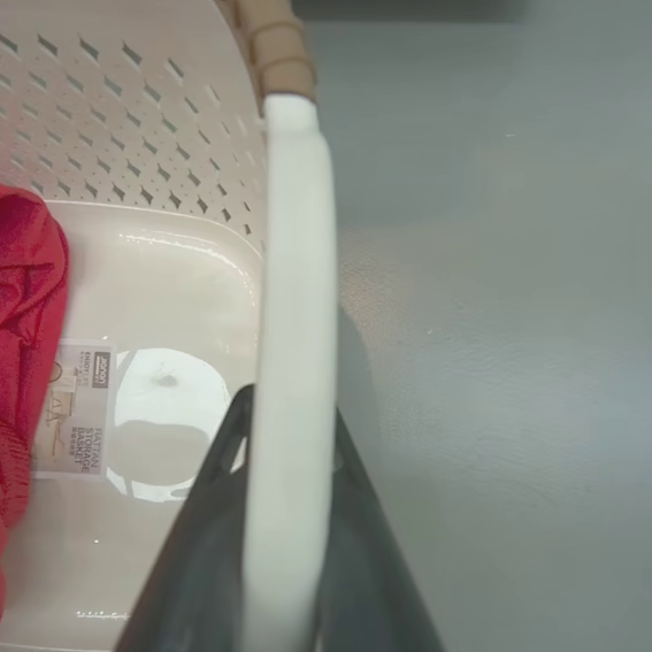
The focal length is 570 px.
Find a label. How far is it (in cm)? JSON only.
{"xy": [70, 437], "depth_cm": 21.3}
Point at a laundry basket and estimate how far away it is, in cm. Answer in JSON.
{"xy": [76, 58], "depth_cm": 16.2}
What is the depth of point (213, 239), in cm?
21.8
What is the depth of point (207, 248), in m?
0.220
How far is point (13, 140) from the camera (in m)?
0.194
